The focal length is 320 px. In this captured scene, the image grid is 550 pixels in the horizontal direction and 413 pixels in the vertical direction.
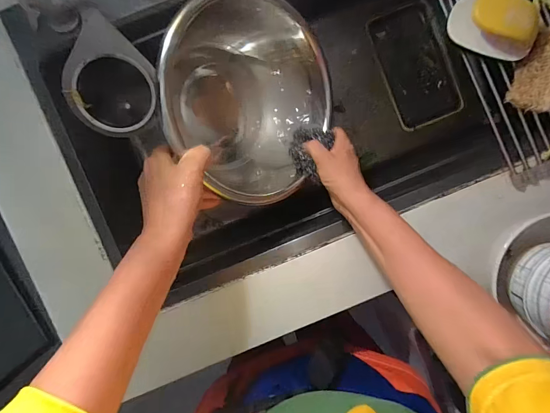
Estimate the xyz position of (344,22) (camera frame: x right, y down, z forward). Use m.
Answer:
(0.138, -0.363, 0.604)

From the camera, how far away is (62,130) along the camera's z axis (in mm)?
429

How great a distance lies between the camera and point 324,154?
42.4 centimetres

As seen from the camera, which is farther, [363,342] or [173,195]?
[363,342]

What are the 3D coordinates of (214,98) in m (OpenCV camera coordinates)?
(-0.141, -0.255, 0.738)

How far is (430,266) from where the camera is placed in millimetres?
340

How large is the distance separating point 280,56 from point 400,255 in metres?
0.32

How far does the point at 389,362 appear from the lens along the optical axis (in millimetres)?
551

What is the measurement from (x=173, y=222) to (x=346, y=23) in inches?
21.50

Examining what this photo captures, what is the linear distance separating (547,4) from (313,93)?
0.32 meters

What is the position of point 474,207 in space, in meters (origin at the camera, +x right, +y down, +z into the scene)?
(0.282, 0.000, 0.455)

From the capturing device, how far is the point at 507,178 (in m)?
0.46

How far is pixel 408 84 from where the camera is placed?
651mm

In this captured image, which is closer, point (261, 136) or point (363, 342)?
point (261, 136)

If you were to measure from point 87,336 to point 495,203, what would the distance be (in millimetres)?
511

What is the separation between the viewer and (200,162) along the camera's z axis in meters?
0.31

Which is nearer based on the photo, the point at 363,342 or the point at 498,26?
the point at 498,26

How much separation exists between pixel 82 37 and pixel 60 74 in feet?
0.20

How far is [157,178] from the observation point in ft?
1.00

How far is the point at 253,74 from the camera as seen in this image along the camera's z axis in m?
0.47

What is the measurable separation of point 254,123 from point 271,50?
0.11m

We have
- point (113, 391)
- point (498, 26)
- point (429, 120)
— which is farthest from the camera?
point (429, 120)

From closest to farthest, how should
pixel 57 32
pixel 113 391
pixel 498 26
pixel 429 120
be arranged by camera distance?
pixel 113 391 < pixel 498 26 < pixel 57 32 < pixel 429 120
